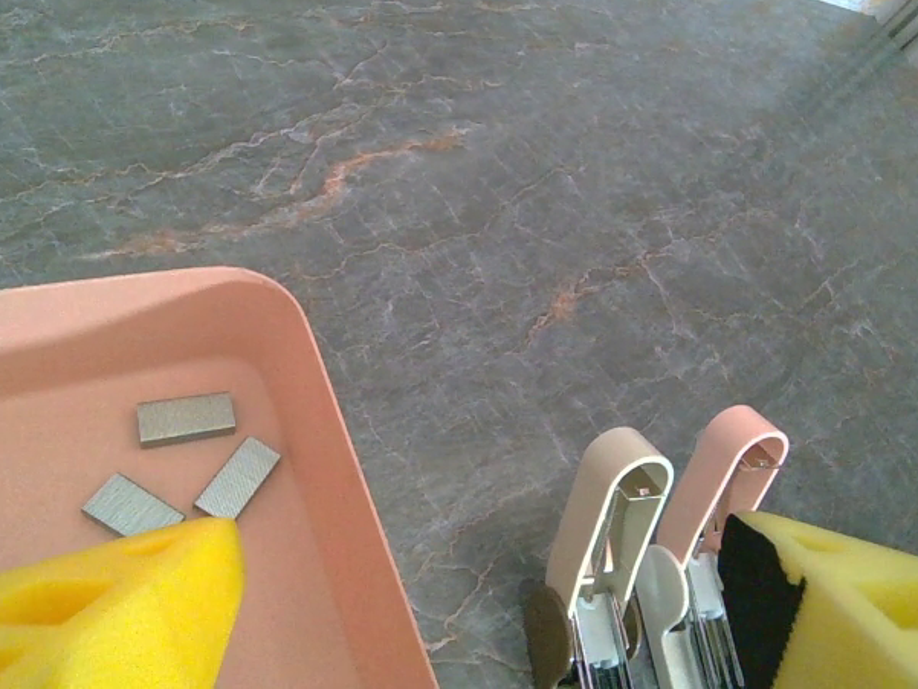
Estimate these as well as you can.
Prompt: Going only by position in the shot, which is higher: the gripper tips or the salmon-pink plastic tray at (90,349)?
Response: the salmon-pink plastic tray at (90,349)

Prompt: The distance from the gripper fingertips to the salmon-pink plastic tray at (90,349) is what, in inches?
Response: approx. 5.4 inches

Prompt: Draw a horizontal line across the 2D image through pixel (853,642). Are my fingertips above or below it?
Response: above

